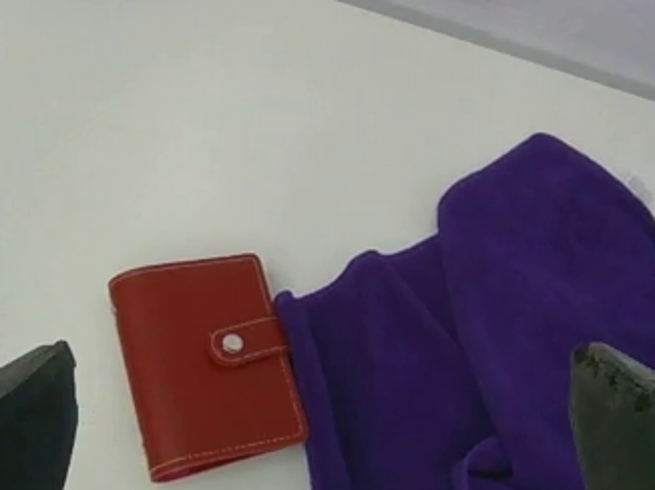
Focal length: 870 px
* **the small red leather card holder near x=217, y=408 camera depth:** 0.400 meters
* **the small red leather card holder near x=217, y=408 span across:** 0.076 meters
